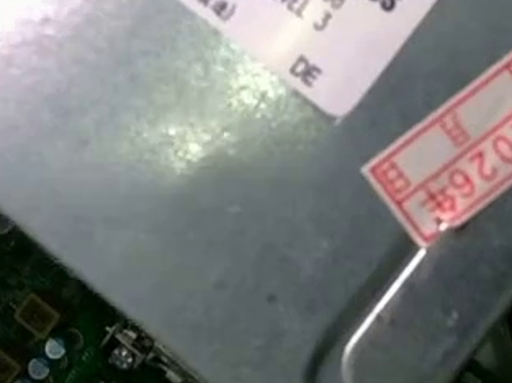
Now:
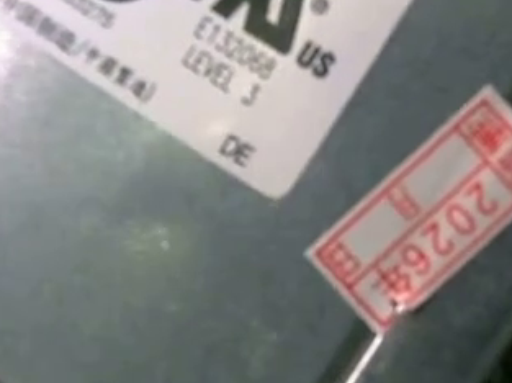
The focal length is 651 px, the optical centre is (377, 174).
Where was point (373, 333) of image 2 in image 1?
[417, 246]
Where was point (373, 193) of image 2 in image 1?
[428, 120]
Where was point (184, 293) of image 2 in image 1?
[246, 198]
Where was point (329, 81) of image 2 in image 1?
[395, 14]
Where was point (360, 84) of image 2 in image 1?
[423, 19]
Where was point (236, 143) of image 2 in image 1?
[305, 64]
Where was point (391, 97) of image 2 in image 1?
[451, 33]
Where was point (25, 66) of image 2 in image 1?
out of view
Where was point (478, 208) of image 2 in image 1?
out of view
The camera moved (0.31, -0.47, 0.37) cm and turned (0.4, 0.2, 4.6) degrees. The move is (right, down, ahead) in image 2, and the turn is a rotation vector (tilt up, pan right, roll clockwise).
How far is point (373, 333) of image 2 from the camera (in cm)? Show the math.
In image 1: (417, 246)
Lens distortion: small
Without the rotation = (417, 246) rotated by (-0.4, -0.2, -4.6) degrees = (421, 247)
Parallax in y = 247 − 333 = -86 px
Pixels from centre = 247 − 174 = 73 px
Depth = (focal length × move down − pixels from centre × move ahead) / parallax = (651 × (-0.47) − 73 × 0.37) / (-86) = (-305.97 − 27.01) / (-86) = -332.98 / (-86) = 3.9 cm
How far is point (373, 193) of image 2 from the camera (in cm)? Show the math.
In image 1: (428, 120)
Lens distortion: small
Without the rotation = (428, 120) rotated by (-0.4, -0.2, -4.6) degrees = (421, 121)
Parallax in y = 121 − 193 = -72 px
Pixels from centre = 121 − 174 = -53 px
Depth = (focal length × move down − pixels from centre × move ahead) / parallax = (651 × (-0.47) − (-53) × 0.37) / (-72) = (-305.97 − (-19.61)) / (-72) = -286.36 / (-72) = 4.0 cm
